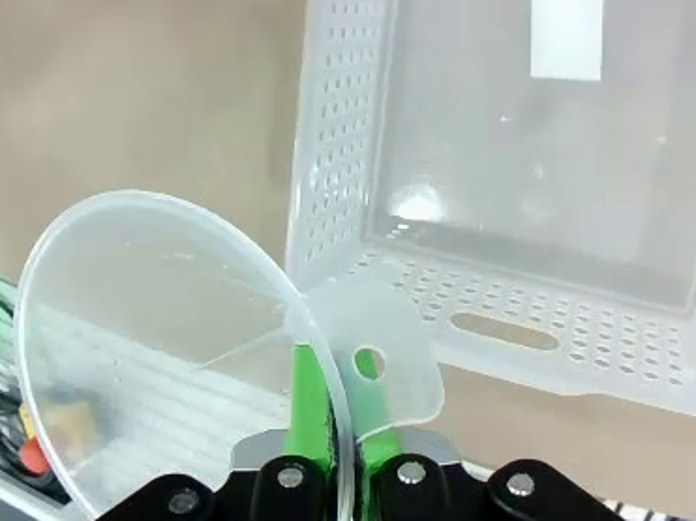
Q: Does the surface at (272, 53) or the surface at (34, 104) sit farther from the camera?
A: The surface at (34, 104).
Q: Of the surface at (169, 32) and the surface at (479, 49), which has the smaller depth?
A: The surface at (479, 49).
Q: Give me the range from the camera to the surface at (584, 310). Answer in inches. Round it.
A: 14 in.
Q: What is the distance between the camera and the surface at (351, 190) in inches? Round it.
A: 14 in.
